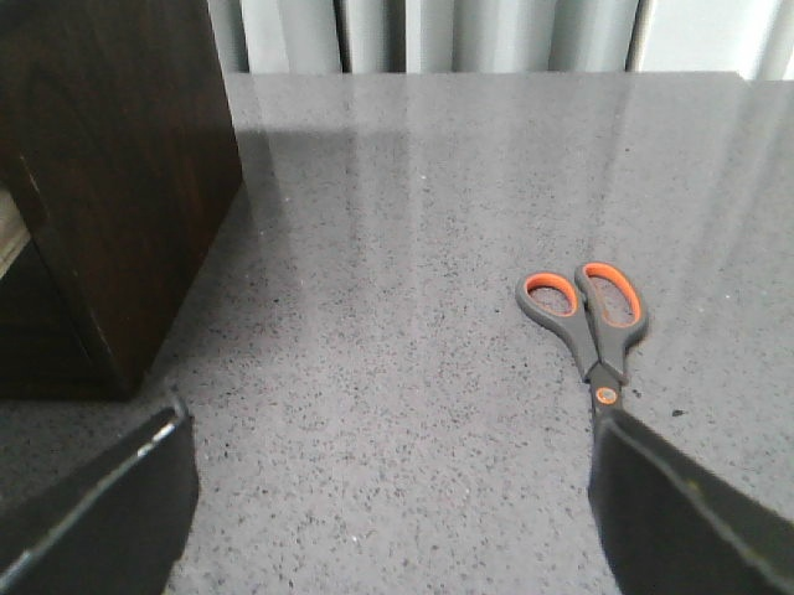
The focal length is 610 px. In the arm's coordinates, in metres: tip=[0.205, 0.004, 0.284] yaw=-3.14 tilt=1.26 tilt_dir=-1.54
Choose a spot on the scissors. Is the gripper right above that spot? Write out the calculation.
Scissors: at (588, 322)
Where the gripper would land: below the picture
Offset right in the picture ≈ 0.105 m
Offset up in the picture ≈ 0.207 m
Picture right, in the arm's axes = (cos(yaw), sin(yaw)) = (cos(-3.14), sin(-3.14)) = (-1.000, -0.002)
Picture up, in the arm's axes = (-sin(yaw), cos(yaw)) = (0.002, -1.000)
Move = offset right × picture right + offset up × picture up = 0.105 × (-1.000, -0.002) + 0.207 × (0.002, -1.000) = (-0.105, -0.207) m
Goal = tip + move = (0.205, 0.004) + (-0.105, -0.207) = (0.100, -0.203) m
Length of the move = √((-0.105)² + (-0.207)²) = 0.232 m
Lined up (within 0.02 m)? 0.232 ≥ 0.02, so no
